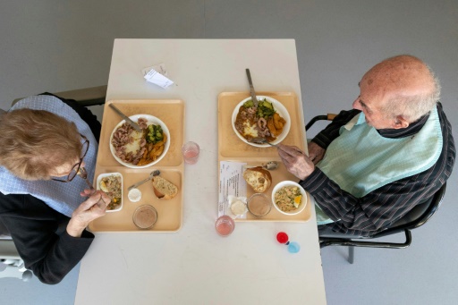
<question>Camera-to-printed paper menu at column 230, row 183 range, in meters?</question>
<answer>about 1.59 m</answer>
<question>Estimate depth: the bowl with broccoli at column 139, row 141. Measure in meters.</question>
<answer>about 1.66 m</answer>
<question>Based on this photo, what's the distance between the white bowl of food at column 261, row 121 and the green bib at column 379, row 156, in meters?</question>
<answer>about 0.46 m</answer>
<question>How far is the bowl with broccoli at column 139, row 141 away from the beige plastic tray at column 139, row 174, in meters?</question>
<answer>about 0.13 m</answer>
